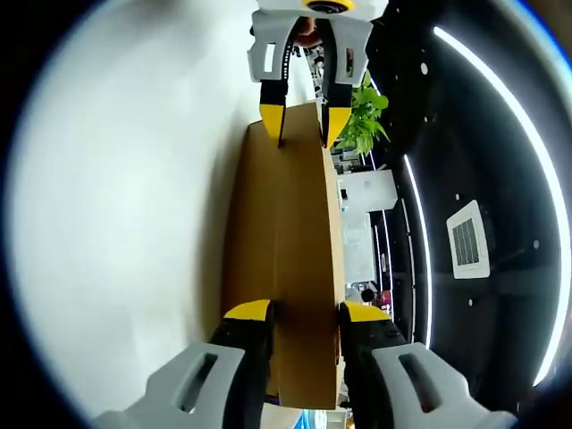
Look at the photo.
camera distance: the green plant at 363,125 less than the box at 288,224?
nope

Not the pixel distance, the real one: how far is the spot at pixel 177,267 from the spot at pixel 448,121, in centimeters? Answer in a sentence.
The real-world distance between the spot at pixel 177,267 and the spot at pixel 448,121 is approximately 336.6cm.

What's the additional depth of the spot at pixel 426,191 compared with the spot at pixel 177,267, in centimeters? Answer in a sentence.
The distance from the camera to the spot at pixel 426,191 exceeds that to the spot at pixel 177,267 by 305.9cm.

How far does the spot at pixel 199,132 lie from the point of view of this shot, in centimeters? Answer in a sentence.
Relative to the camera, the spot at pixel 199,132 sits at a depth of 15.1cm.

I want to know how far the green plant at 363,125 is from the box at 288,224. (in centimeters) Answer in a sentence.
The real-world distance between the green plant at 363,125 and the box at 288,224 is approximately 68.7cm.

